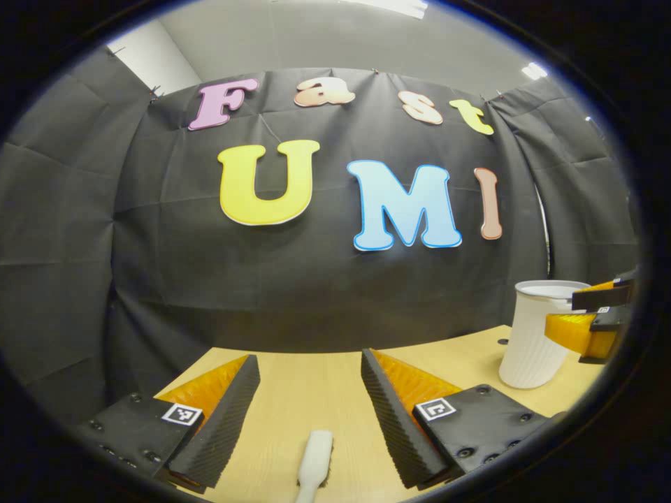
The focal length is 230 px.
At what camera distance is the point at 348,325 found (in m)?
0.653

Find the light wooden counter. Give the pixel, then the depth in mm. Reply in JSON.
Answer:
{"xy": [292, 391], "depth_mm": 424}

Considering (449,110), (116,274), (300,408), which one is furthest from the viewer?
(449,110)

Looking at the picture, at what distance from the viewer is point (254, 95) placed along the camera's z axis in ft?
2.147

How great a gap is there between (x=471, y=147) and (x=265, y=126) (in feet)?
2.752

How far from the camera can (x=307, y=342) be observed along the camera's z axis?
636 mm

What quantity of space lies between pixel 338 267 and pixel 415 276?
253mm

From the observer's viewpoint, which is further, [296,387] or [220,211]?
[220,211]

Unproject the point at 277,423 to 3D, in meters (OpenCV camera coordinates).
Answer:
(-0.096, 0.377, 0.300)

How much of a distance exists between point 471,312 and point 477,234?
323 millimetres

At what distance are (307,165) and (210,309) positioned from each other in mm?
584

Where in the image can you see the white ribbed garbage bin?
[531, 335]

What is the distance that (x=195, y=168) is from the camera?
1.941 ft

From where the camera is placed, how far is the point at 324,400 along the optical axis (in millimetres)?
397

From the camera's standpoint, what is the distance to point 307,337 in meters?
0.637

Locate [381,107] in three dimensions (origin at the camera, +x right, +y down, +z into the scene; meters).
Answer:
(0.203, -0.640, 0.703)

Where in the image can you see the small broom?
(314,464)

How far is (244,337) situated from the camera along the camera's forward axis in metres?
0.606

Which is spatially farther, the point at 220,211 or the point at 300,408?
the point at 220,211

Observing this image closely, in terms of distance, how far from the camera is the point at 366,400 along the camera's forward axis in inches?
15.67
